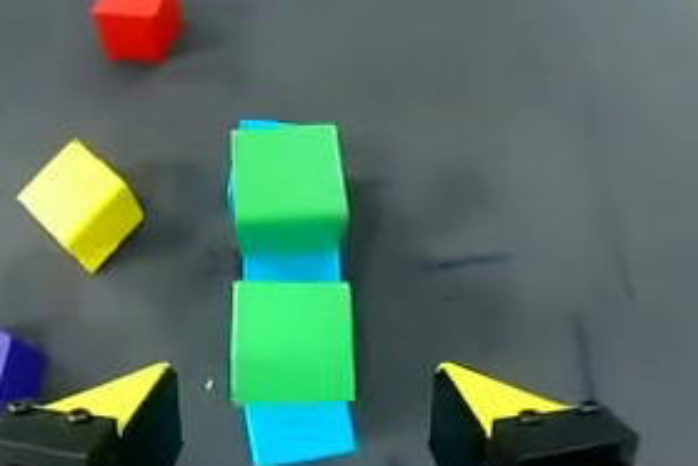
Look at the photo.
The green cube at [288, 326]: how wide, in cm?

Approximately 2.9 cm.

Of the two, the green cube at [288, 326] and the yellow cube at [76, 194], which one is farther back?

The yellow cube.

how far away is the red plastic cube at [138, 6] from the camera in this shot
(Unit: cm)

Approximately 20.7 cm.

